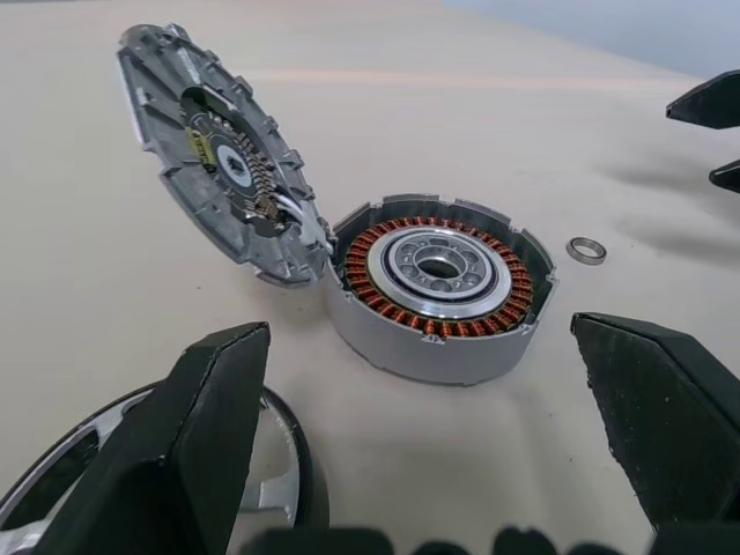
What's the z-distance of the spot at pixel [534, 246] from the camera? (Unit: inches)
7.2
What's the range from the camera to the spot at pixel [421, 306]? (Unit: inches)
6.1
Can you tell how far the spot at pixel [711, 249] is from the camera? (Unit: inches)
9.8
Of the spot at pixel [628, 385] and the spot at pixel [390, 485], which is a longer way from the camera?
spot at pixel [390, 485]
